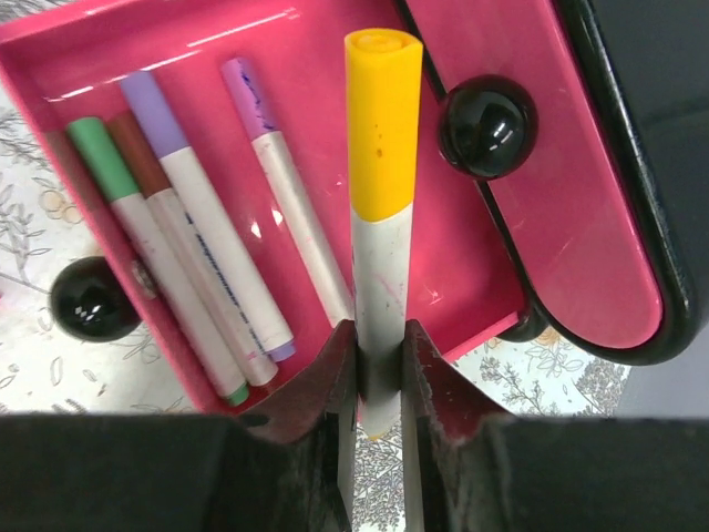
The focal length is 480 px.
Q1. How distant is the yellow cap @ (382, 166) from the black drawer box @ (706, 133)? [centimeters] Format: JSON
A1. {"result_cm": 11.2}

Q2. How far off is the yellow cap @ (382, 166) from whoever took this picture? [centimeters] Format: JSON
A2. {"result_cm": 8.3}

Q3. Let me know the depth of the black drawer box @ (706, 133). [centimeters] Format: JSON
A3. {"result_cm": 13.3}

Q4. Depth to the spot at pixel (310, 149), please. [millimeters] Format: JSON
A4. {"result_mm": 209}

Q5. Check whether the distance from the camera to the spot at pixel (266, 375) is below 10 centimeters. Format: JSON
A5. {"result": false}

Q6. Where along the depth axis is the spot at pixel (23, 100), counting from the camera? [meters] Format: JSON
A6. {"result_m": 0.152}

